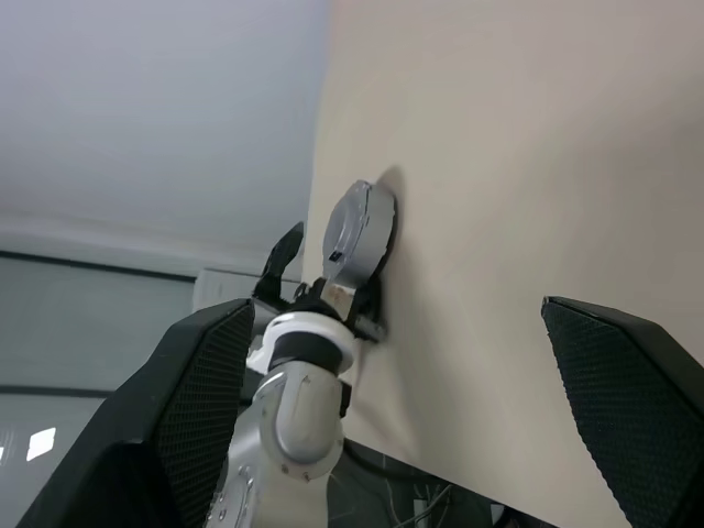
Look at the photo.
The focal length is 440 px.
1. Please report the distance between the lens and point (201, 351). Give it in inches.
2.8 inches.
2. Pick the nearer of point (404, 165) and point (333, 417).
Point (333, 417).
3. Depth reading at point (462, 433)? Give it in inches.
9.6 inches.
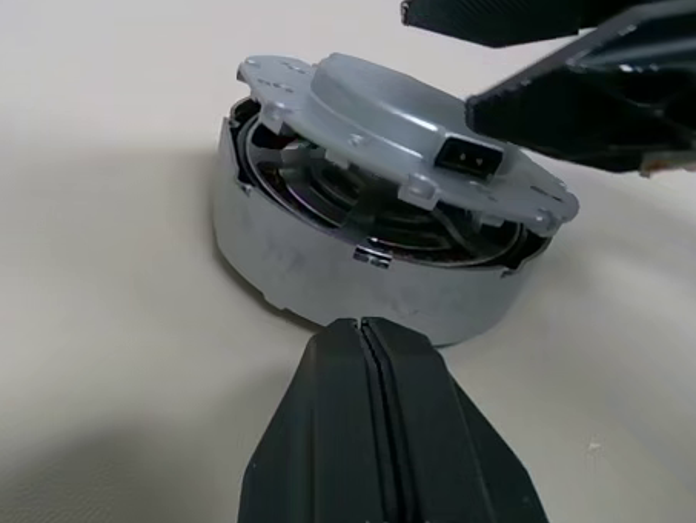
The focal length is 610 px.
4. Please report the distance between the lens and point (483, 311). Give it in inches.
5.6 inches.
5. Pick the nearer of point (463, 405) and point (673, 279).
Point (463, 405).
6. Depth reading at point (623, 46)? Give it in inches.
3.7 inches.
